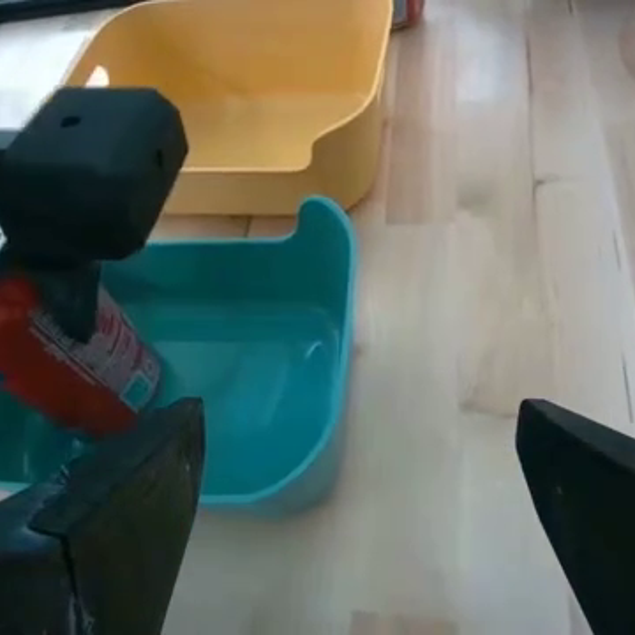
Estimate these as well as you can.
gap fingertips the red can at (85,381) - 18.9 cm.
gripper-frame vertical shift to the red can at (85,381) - 5.8 cm down.
